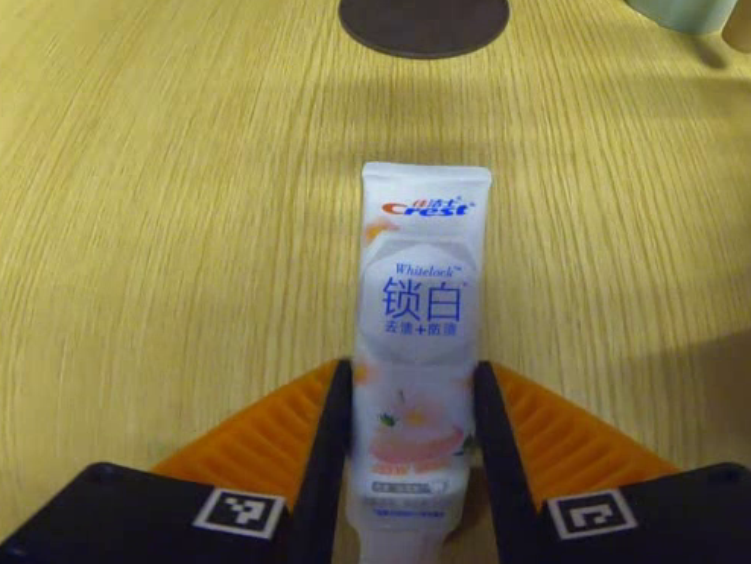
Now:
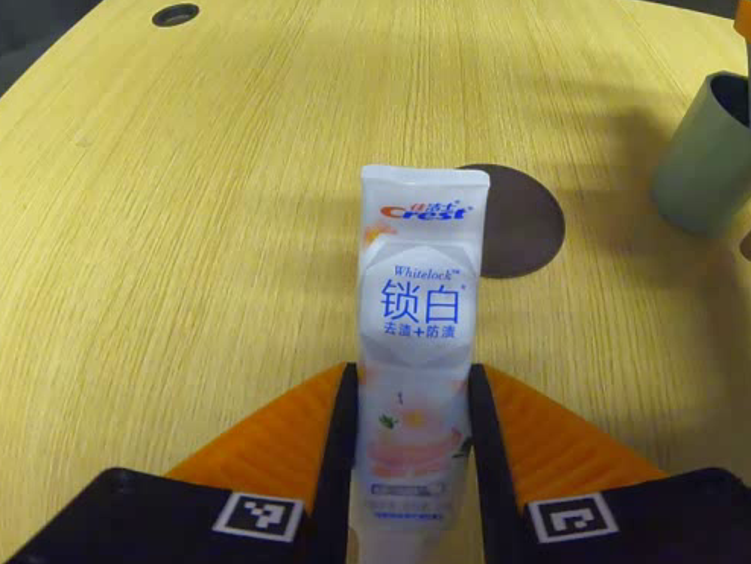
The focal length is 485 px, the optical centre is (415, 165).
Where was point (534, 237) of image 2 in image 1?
[472, 39]
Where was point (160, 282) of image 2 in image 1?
[64, 121]
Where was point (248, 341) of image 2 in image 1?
[135, 162]
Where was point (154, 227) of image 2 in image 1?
[69, 74]
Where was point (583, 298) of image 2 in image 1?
[534, 98]
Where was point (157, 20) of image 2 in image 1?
out of view
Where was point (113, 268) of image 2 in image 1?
[26, 118]
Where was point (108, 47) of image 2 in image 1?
out of view
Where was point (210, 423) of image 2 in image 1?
[83, 258]
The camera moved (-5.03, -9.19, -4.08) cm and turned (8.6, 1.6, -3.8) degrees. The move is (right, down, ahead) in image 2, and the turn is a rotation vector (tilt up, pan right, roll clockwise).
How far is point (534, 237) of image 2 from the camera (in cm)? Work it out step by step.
Match in image 1: (472, 39)
Lens distortion: too large to triangulate
Depth by eye ≈ 31.0 cm
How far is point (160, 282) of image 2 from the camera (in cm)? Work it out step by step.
Match in image 1: (64, 121)
Lens distortion: too large to triangulate
Depth by eye ≈ 26.7 cm
